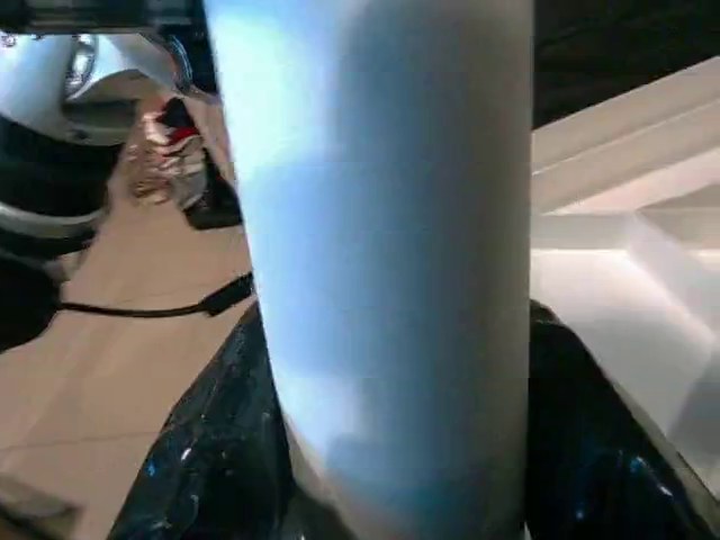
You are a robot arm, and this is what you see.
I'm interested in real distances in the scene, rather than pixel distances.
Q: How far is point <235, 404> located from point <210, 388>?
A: About 0.5 centimetres
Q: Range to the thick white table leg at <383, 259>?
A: About 5.4 centimetres
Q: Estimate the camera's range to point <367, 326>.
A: About 5.7 centimetres
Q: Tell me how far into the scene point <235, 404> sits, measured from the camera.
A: About 6.4 centimetres
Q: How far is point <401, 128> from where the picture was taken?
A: About 4.9 centimetres
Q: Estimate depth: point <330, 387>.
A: About 6.2 centimetres
